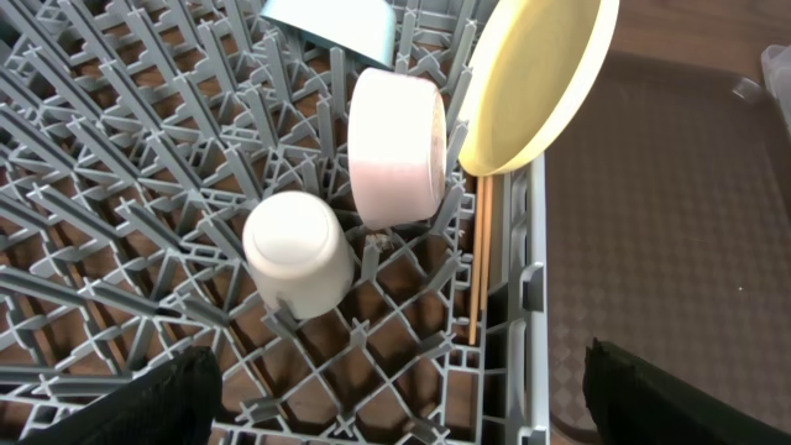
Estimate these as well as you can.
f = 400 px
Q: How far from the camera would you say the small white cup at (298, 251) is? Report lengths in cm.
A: 23.0
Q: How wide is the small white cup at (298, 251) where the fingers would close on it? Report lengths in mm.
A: 58
